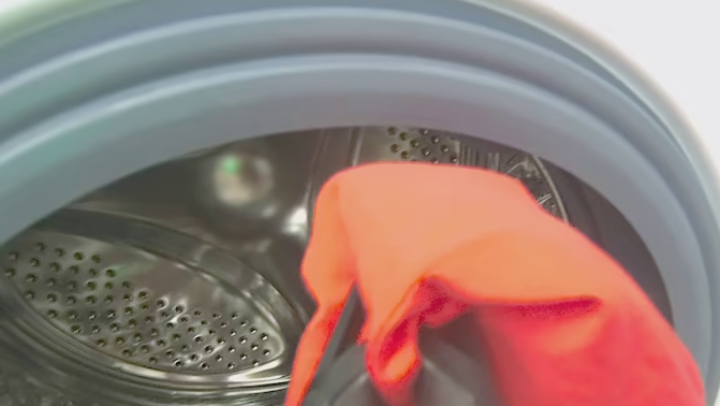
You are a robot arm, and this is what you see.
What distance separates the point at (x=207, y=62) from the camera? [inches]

The point at (x=207, y=62) sits about 4.7 in away.

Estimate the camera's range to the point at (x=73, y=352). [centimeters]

It's 53.8 cm away.

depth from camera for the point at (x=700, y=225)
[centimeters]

Its depth is about 17.6 cm.

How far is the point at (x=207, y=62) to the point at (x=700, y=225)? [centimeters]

Best guess: 16.7 cm.

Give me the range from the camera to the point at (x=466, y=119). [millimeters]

I'd estimate 140 mm.

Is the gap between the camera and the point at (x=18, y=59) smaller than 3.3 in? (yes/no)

No

